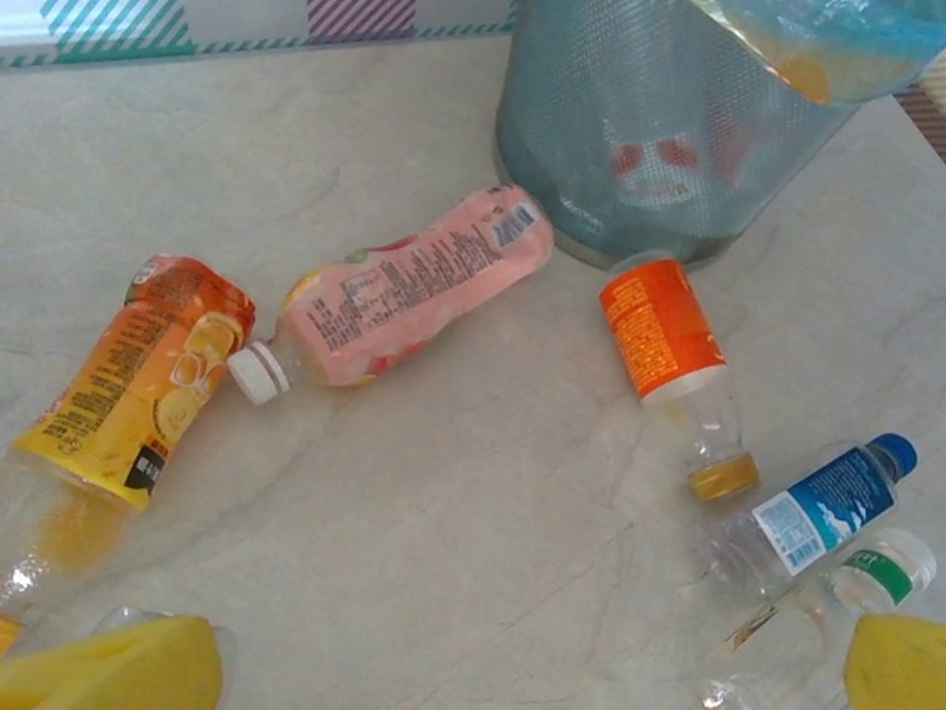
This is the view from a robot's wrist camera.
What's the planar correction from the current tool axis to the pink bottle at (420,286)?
Move 0.06 m left and 0.03 m down.

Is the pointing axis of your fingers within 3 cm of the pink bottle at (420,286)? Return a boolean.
false

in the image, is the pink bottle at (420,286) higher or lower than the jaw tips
The pink bottle at (420,286) is higher in the image.

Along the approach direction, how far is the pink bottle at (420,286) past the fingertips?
The pink bottle at (420,286) is 0.29 m ahead.

